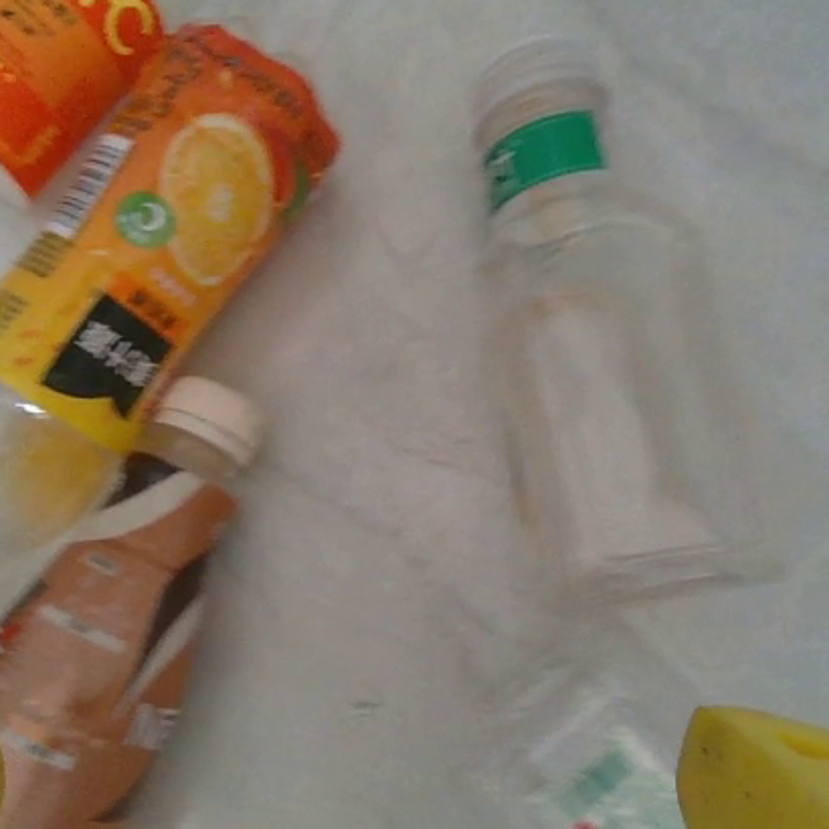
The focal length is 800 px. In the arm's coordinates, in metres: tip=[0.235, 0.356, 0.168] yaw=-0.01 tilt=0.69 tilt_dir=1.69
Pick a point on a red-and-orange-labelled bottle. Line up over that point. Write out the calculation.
Red-and-orange-labelled bottle: at (25, 55)
Going straight down, the gripper lands at: (396, 680)
Error right in the picture: about -0.104 m
Error up in the picture: about 0.186 m
Picture right, in the arm's axes = (cos(yaw), sin(yaw)) = (cos(-0.01), sin(-0.01)) = (1.000, -0.010)
Picture up, in the arm's axes = (-sin(yaw), cos(yaw)) = (0.010, 1.000)
Move = error right * picture right + error up * picture up = -0.104 * (1.000, -0.010) + 0.186 * (0.010, 1.000) = (-0.102, 0.187) m
Target = tip + move = (0.235, 0.356) + (-0.102, 0.187) = (0.133, 0.543) m
Distance to move = sqrt((-0.102)^2 + 0.187^2) = 0.213 m
Lined up already (within 0.02 m)? 0.213 >= 0.02, so no
